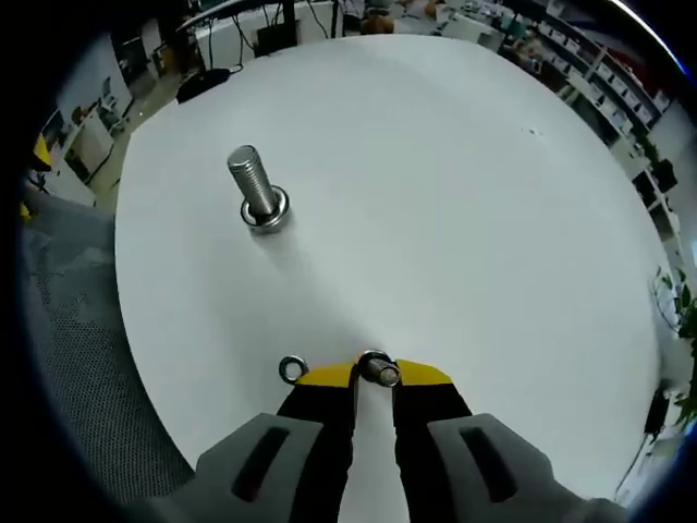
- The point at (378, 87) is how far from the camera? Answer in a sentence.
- The distance from the camera to the point at (378, 87) is 254 mm.
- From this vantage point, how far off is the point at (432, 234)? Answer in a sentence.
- As far as I can tell, the point at (432, 234) is 173 mm from the camera.
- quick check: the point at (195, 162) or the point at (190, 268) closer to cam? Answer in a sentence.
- Comparing the point at (195, 162) with the point at (190, 268), the nearer to the camera is the point at (190, 268).
